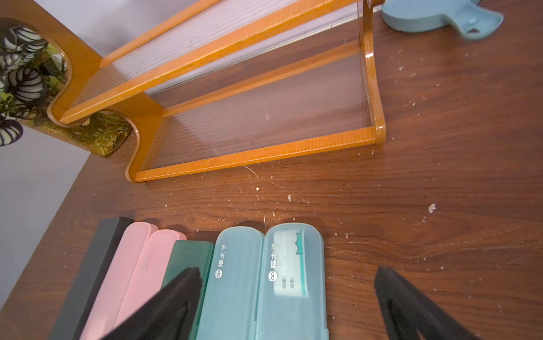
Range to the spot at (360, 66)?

around 31.5 cm

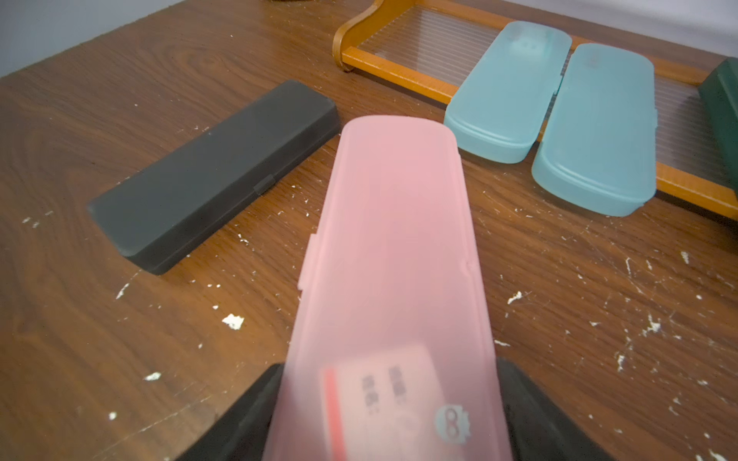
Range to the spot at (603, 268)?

around 19.2 cm

